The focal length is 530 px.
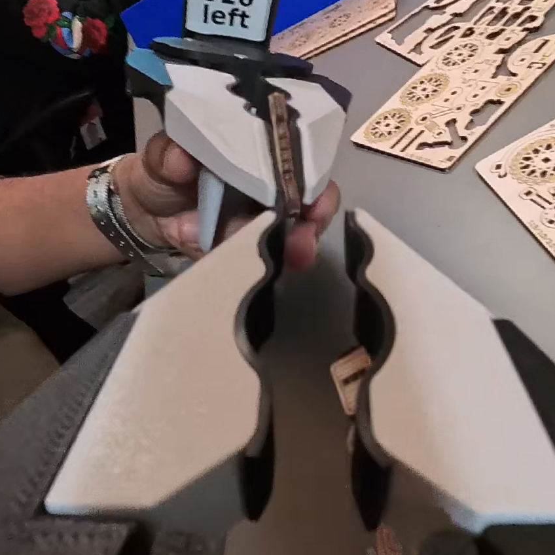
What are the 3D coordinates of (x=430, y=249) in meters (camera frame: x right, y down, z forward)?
(0.076, -0.014, 0.250)

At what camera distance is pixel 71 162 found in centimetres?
122.7

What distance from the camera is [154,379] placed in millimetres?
83

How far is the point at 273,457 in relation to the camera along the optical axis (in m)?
0.214

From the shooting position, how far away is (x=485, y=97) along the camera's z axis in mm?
298

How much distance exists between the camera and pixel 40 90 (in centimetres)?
112.3

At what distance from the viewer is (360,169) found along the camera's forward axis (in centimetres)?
32.5

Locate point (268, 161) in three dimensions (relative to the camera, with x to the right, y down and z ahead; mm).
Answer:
(-1, -32, 142)

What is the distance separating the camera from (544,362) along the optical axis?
0.268 feet

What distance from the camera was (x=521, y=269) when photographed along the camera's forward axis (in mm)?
213

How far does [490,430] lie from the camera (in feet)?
0.236
